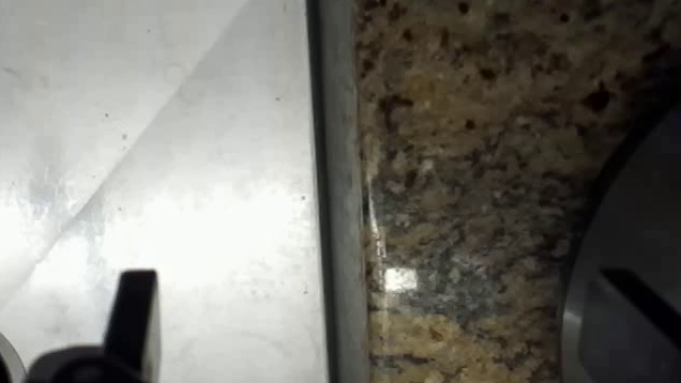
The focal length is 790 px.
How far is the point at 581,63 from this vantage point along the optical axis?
0.335 meters

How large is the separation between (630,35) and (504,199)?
80 millimetres

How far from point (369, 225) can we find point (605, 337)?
18.1 cm

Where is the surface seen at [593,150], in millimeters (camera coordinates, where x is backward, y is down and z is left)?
(-344, -17, -103)

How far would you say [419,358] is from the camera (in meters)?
0.354

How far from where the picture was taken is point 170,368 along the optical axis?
1.650ft

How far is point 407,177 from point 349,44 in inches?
2.36

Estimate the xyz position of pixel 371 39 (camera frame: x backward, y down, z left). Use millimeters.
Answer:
(-321, -61, -11)

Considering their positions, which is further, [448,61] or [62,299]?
[62,299]

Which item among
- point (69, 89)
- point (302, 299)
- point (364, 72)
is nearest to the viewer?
point (364, 72)

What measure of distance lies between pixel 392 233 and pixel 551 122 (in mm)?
79

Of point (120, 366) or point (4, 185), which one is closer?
point (120, 366)

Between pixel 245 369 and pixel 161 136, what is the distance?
6.40 inches

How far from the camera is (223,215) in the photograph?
486 millimetres

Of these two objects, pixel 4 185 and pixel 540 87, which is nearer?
pixel 540 87

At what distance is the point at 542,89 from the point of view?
335 millimetres

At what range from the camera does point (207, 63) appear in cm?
46.5

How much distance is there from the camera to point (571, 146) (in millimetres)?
342

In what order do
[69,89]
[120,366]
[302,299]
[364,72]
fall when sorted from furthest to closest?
[302,299] → [69,89] → [364,72] → [120,366]

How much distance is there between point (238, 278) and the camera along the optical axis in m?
0.495

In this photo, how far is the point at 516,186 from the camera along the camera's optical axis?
1.123 feet

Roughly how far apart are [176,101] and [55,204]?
101mm

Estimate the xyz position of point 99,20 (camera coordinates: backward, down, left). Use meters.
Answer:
(-0.452, -0.101, 0.142)
